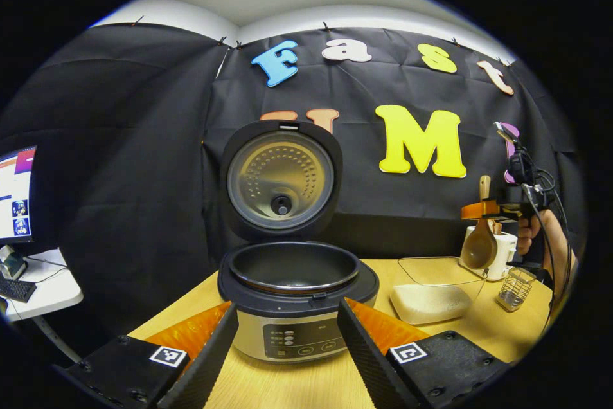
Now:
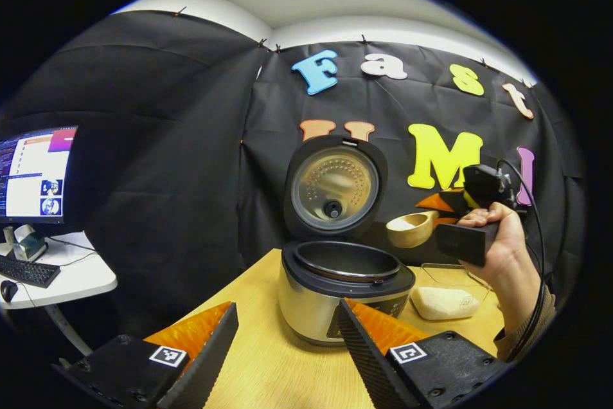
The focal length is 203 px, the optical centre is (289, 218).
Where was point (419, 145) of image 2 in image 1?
[389, 127]
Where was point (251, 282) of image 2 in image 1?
[210, 290]
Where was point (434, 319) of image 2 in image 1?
[416, 324]
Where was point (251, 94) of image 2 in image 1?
[211, 93]
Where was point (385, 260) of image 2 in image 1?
[341, 262]
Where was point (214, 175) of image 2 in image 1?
[176, 179]
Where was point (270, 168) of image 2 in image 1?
hidden
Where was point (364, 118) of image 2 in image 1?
[327, 104]
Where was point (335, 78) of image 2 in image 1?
[295, 67]
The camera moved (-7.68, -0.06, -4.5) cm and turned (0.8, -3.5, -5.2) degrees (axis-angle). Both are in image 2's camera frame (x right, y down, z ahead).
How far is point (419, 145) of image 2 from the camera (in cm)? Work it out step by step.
Match in image 1: (389, 127)
Lens distortion: too large to triangulate
Estimated depth ≈ 59.6 cm
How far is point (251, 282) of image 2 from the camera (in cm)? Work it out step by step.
Match in image 1: (210, 290)
Lens distortion: too large to triangulate
Estimated depth ≈ 46.0 cm
